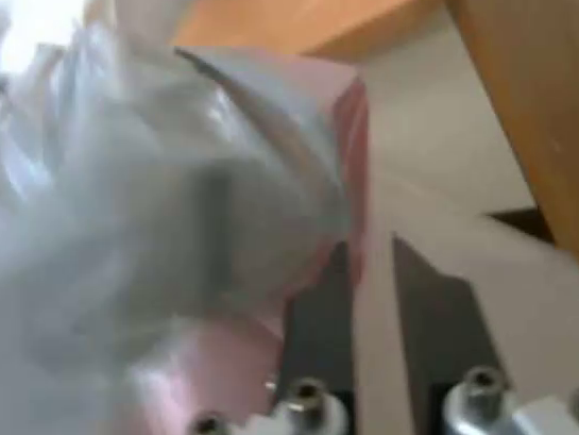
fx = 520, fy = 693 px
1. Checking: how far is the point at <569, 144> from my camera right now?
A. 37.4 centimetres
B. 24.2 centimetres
A. 37.4 centimetres
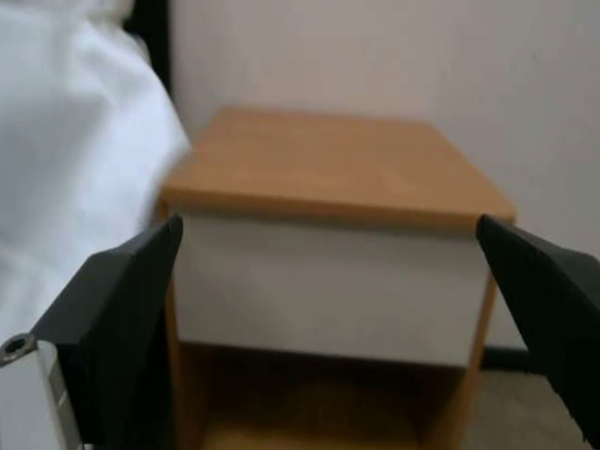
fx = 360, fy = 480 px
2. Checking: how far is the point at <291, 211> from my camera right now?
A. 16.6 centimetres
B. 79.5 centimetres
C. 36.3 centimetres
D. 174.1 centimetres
C. 36.3 centimetres
